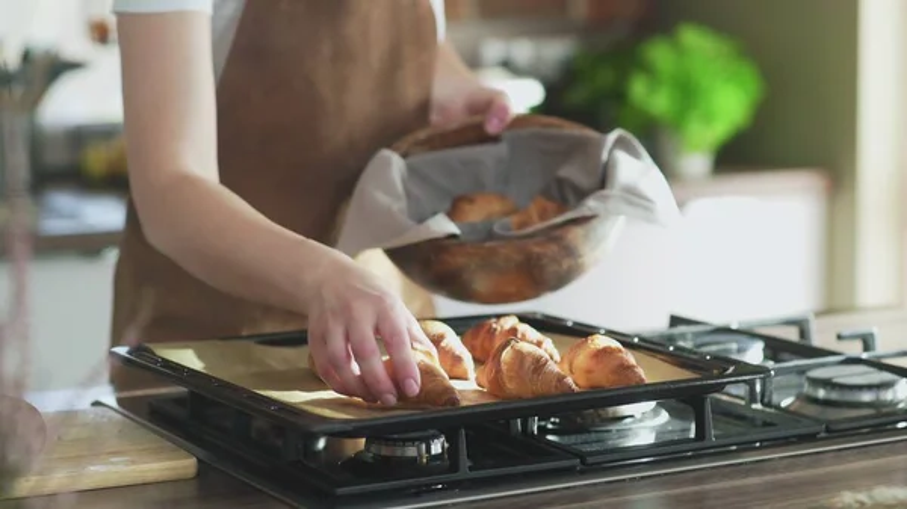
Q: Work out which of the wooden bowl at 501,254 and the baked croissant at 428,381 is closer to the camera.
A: the baked croissant
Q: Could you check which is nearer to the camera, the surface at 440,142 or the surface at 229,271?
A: the surface at 229,271
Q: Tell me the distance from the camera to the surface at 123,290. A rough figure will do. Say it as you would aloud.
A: two hundred twelve centimetres
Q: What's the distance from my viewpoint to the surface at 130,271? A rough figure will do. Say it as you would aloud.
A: two hundred eleven centimetres
